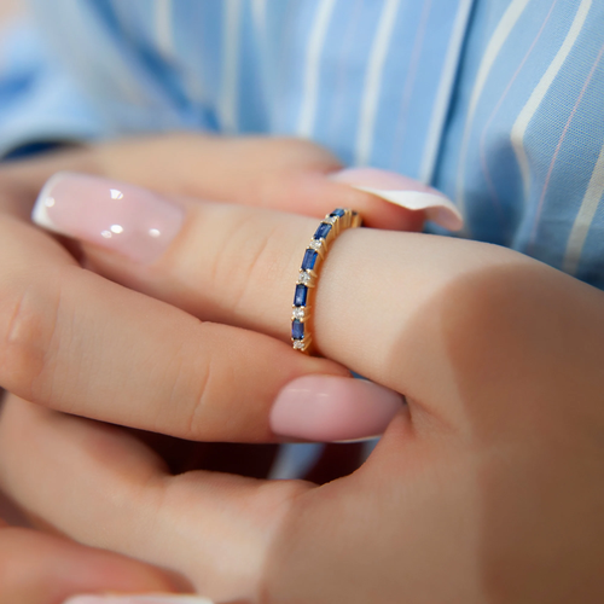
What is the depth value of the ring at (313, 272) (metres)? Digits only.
0.086

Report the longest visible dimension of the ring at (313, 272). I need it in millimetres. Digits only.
18

